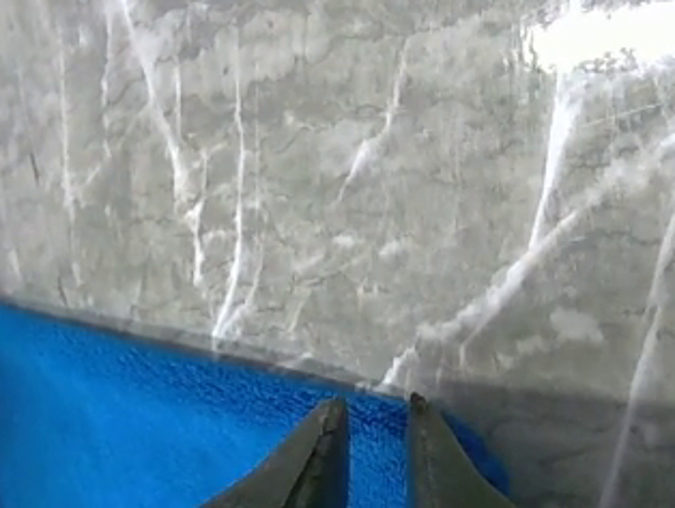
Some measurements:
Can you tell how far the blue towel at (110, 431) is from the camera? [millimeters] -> 266 mm
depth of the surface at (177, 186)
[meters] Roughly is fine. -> 0.20 m
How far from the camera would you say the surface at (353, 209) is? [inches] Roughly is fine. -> 6 in
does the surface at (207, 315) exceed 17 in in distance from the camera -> no
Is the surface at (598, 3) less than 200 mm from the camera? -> yes
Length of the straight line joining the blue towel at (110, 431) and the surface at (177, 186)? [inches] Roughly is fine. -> 4 in
